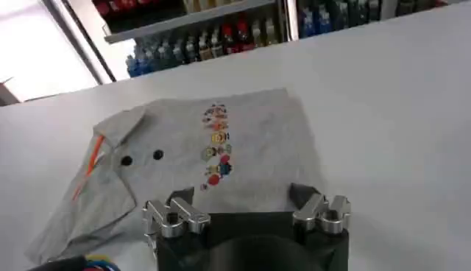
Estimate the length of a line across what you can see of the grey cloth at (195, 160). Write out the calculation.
Actual size ≈ 32.5 cm
Opposite edges: (69, 188), (310, 136)
Size in the image = √((310 − 69)² + (188 − 136)²) = 247 px
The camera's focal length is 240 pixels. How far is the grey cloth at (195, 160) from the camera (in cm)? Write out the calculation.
Distance from the camera = focal length × actual size / size in the image = 240 × 32.5 / 247 = 31.6 cm
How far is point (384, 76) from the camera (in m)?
0.35
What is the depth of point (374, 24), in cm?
47.7
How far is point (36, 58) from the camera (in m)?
2.05
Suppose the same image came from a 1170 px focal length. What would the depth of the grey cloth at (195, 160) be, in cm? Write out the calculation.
Distance from the camera = focal length × actual size / size in the image = 1170 × 32.5 / 247 = 153.9 cm
